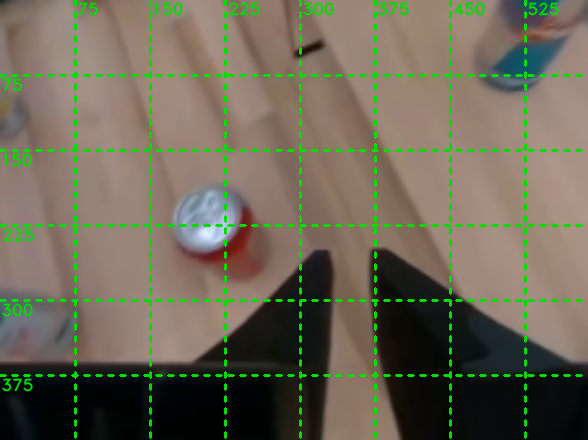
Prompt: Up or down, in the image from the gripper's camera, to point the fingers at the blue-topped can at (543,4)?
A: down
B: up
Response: B

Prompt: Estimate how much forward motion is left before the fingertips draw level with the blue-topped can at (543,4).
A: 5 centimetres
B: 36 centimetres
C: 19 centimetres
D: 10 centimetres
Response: C

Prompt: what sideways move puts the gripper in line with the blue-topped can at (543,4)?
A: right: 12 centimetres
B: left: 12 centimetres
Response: A

